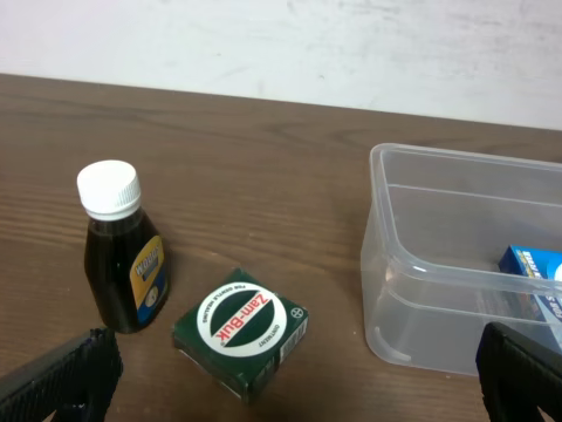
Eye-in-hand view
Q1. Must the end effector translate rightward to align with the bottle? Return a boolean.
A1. false

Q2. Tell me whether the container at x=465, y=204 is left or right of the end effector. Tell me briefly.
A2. My answer: right.

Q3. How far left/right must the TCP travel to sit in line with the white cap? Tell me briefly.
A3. Around 3.8 inches to the left.

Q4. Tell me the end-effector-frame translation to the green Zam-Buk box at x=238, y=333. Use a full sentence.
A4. Shift 1.2 inches to the left, 3.8 inches down and 4.1 inches forward.

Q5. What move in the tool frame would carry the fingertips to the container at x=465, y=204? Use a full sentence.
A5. It's 5.7 inches to the right, 2.4 inches down and 8.4 inches forward.

